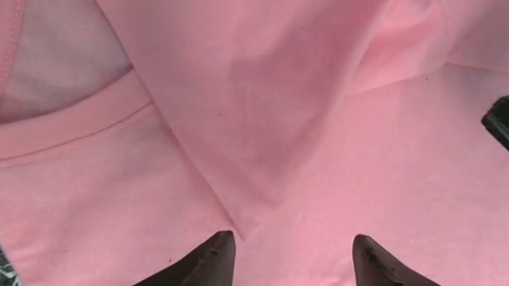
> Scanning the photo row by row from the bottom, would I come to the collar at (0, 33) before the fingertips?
no
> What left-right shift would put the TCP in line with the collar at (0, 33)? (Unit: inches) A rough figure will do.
left by 4 inches
